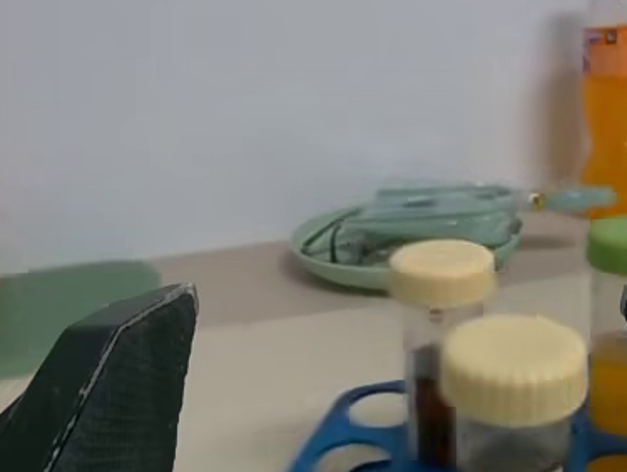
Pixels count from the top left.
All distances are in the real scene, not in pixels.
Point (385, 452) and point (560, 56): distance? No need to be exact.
51 centimetres
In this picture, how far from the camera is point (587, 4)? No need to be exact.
62 centimetres
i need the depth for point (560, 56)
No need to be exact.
63 centimetres
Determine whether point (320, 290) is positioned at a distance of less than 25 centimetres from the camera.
Nope
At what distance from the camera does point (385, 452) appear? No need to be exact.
24 centimetres
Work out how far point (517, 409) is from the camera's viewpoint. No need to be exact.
14 centimetres
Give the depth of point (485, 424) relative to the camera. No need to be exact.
15 centimetres
